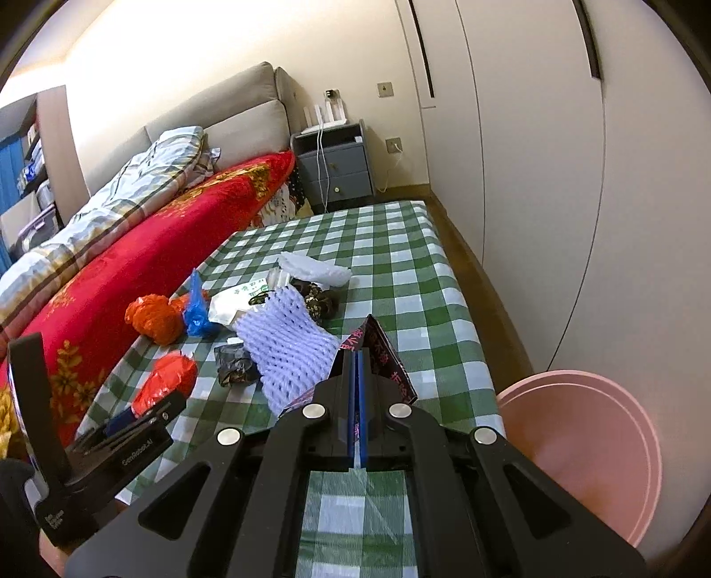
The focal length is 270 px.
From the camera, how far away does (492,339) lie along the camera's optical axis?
633 mm

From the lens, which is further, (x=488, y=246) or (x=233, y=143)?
(x=233, y=143)

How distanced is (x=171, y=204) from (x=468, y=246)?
3.467 feet

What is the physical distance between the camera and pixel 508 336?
0.62m

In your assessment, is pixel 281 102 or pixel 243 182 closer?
pixel 243 182

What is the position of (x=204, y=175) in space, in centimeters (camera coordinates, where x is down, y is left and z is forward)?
(-55.8, 72.5, 107.8)

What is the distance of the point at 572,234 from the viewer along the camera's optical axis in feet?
0.98

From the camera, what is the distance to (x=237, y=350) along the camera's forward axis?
0.930 ft

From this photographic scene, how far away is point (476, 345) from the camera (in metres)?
0.25

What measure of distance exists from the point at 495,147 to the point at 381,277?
440 mm

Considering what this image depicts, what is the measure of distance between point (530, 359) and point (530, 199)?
32.8cm

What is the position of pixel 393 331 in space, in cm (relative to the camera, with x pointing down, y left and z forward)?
(4.2, -4.0, 29.1)

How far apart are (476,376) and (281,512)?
0.22 meters

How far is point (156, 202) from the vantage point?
2.399 ft

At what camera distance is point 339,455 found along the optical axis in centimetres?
6.5

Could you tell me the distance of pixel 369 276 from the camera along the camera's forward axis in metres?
0.39

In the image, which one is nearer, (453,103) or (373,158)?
(453,103)

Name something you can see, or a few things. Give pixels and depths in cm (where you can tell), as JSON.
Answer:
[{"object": "black wrapper", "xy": [236, 365], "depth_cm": 26.3}, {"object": "pink bin", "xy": [591, 449]}, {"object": "grey nightstand", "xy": [338, 165], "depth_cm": 115.4}]
